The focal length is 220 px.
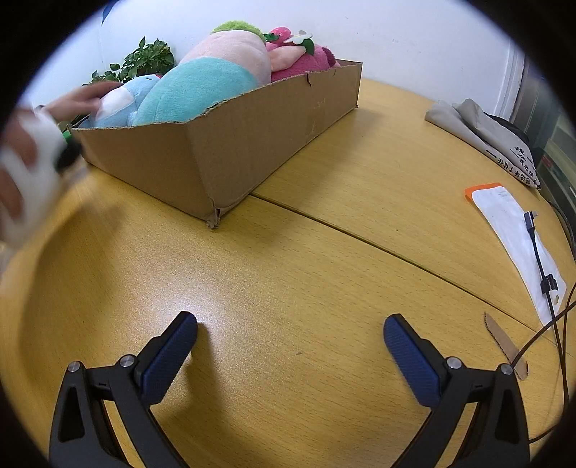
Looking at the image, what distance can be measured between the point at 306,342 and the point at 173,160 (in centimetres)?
13.2

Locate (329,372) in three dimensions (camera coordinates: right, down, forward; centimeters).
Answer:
(2.1, 6.3, 10.0)

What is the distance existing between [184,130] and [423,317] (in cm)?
17.1

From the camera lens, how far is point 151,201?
17.8 cm

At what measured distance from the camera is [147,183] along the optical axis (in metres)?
0.162

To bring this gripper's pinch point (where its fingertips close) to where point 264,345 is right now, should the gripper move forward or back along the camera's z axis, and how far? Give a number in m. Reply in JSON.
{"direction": "back", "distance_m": 0.020}

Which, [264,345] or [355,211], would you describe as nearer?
[264,345]

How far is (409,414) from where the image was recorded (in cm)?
8.1

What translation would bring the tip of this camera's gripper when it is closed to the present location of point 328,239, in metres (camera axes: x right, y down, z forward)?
(0.025, -0.042, 0.021)

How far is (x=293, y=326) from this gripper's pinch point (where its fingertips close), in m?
0.015

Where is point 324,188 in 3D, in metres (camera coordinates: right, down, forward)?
(0.030, -0.051, 0.183)

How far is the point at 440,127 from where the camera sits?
0.324 metres

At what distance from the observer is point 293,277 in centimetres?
13.3

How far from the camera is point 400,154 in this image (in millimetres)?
229

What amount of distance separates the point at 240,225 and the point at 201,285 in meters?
0.053

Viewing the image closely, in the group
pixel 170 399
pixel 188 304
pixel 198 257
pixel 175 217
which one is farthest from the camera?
pixel 175 217

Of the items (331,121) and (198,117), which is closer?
(198,117)

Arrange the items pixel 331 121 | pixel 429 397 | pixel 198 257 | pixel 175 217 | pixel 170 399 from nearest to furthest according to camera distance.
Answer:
1. pixel 429 397
2. pixel 170 399
3. pixel 198 257
4. pixel 175 217
5. pixel 331 121

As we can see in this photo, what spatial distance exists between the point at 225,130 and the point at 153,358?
0.399ft

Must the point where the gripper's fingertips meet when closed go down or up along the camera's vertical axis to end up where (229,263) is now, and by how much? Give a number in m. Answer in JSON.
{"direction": "up", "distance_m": 0.026}

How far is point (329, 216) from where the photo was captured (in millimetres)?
162

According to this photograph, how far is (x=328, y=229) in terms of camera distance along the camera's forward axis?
155mm

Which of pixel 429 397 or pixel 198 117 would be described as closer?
pixel 429 397

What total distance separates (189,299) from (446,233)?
0.202 meters

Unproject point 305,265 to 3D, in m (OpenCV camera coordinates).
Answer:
(0.010, 0.011, 0.138)

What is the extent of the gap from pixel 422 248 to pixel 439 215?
0.053 m

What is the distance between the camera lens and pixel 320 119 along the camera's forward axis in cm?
22.4
